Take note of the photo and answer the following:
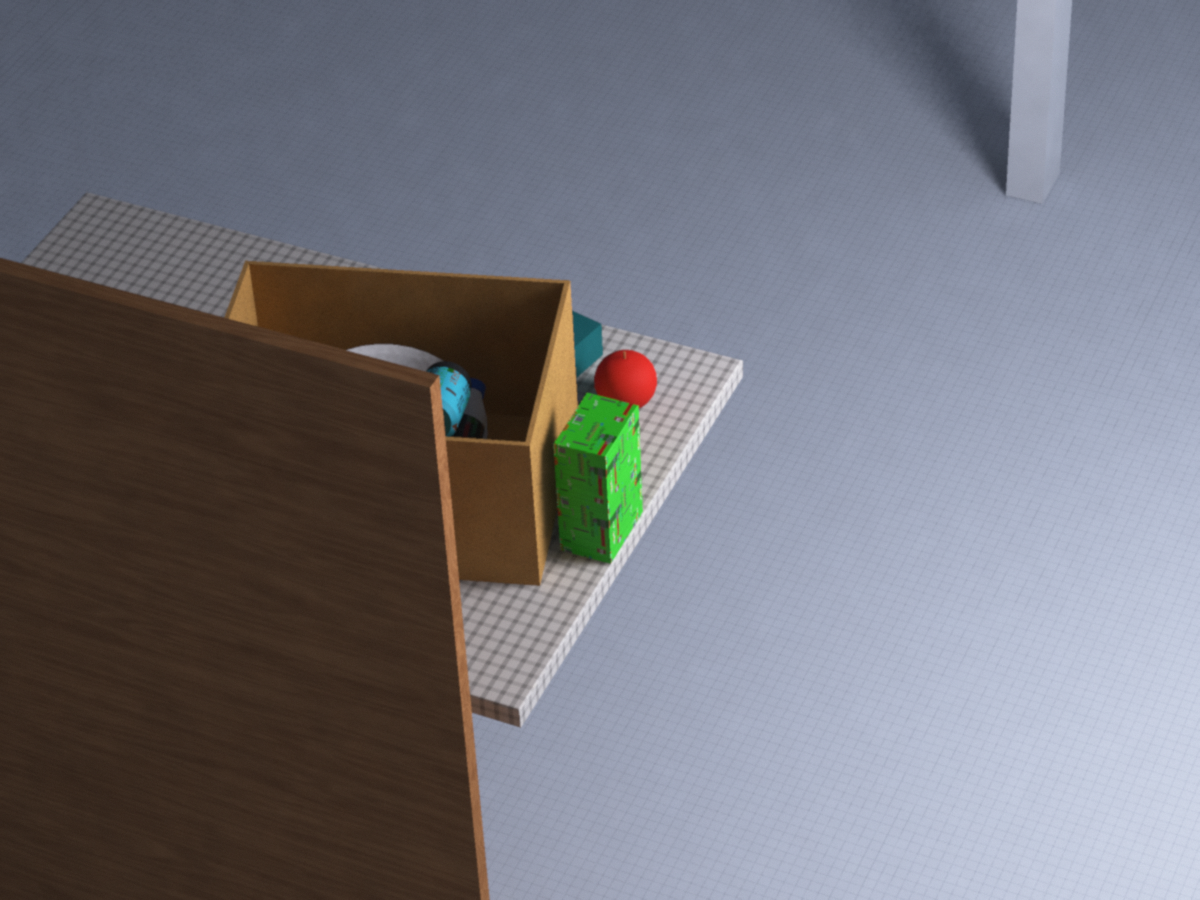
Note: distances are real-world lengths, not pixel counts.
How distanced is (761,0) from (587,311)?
3.116ft

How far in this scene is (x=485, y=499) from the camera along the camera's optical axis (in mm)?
3599

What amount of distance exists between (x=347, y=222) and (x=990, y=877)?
5.798 feet

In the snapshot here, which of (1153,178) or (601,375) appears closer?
(601,375)

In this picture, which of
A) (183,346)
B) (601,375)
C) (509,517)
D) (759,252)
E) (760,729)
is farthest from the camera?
(759,252)

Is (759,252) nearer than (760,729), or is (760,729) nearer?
(760,729)

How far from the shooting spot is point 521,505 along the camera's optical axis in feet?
11.801

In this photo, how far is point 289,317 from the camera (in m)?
3.850

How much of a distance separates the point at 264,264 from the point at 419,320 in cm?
20.0

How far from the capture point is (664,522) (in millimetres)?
4750

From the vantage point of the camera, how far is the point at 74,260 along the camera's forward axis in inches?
164.56

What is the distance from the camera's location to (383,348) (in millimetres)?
3809

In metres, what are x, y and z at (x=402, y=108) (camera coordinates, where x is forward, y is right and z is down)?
(5.583, -0.352, -0.608)

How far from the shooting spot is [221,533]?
10.878 feet

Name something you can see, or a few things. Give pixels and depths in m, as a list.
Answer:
- box (598, 477): 3.615 m

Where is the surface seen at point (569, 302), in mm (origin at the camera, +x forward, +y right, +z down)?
(3760, -37, -177)

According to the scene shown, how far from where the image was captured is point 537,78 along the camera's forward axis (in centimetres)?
563.6

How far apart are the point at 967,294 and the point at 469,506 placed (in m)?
1.725
